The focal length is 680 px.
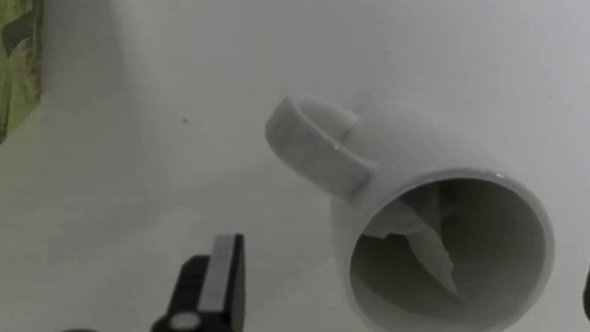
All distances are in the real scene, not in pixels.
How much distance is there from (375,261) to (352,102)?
7.9 centimetres

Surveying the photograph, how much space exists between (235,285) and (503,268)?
0.415ft

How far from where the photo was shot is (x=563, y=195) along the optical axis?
1.078 feet

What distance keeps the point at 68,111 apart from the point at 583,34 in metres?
0.226

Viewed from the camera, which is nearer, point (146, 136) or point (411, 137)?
point (411, 137)

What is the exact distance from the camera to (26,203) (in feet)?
1.017

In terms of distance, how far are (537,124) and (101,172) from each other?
201 mm

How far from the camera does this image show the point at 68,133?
0.298 metres

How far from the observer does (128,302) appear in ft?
1.104

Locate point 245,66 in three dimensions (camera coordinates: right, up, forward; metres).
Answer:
(-0.021, 0.042, 0.291)

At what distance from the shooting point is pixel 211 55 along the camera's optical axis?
0.946 ft

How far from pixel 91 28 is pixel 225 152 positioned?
7.8 cm

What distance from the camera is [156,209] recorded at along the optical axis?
31.7 cm

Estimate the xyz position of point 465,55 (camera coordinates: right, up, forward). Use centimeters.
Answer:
(7.4, 4.8, 29.6)

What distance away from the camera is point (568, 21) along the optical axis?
0.960 ft

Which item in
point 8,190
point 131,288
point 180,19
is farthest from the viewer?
point 131,288

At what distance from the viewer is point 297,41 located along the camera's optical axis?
11.35 inches

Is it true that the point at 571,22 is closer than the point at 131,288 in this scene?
Yes

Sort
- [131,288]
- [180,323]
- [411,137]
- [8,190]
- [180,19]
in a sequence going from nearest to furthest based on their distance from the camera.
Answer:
1. [180,323]
2. [411,137]
3. [180,19]
4. [8,190]
5. [131,288]

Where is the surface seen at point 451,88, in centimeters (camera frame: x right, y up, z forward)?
(7.0, 3.5, 30.2)

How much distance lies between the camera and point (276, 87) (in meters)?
0.296

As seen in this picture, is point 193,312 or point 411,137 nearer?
point 193,312

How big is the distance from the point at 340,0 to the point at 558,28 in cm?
9.6
